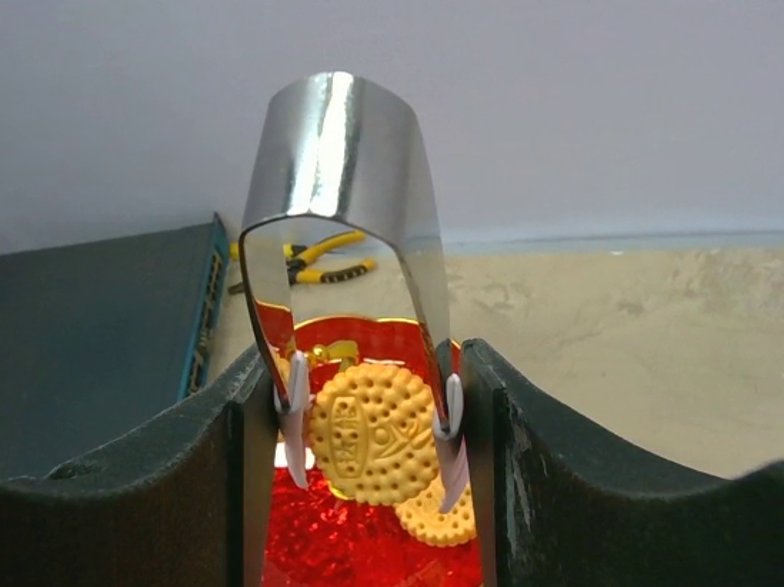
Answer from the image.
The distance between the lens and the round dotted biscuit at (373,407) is 12.9 cm.
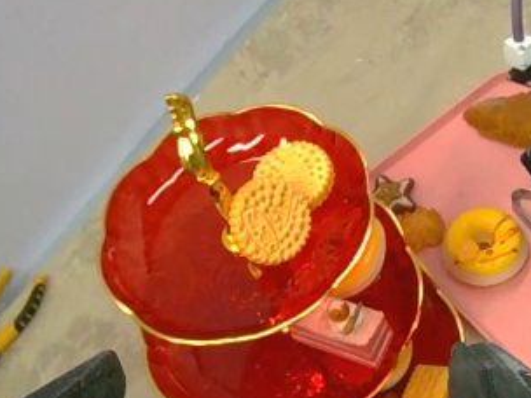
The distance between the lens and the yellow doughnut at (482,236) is 62.5 cm.
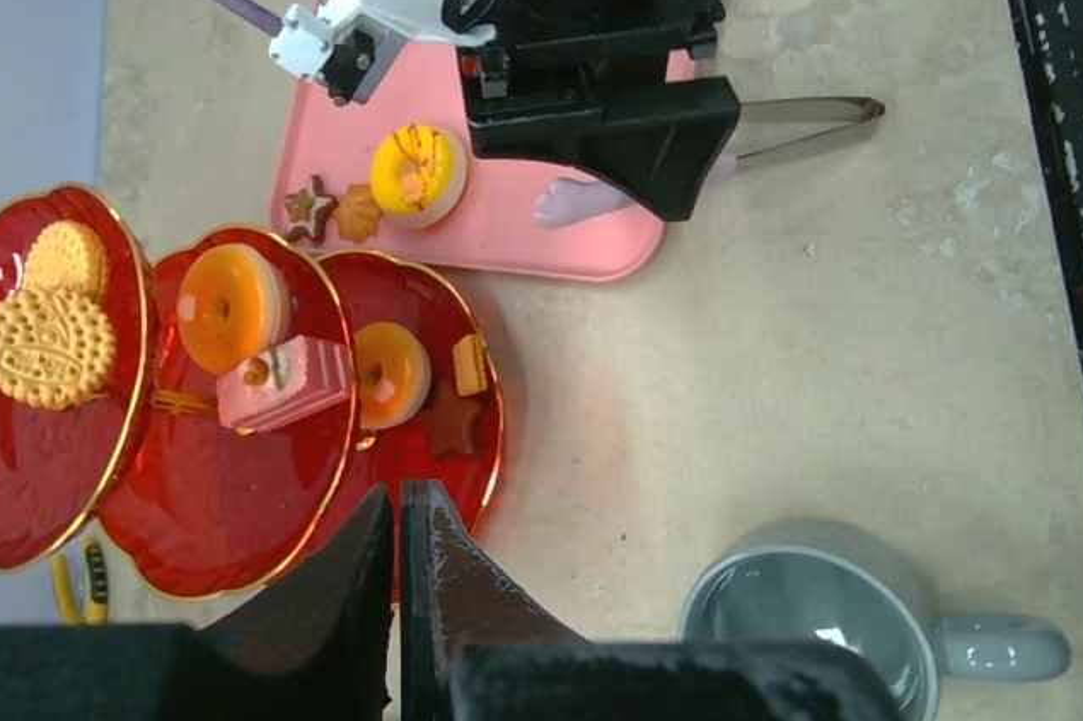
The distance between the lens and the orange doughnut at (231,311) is 38.0 cm.
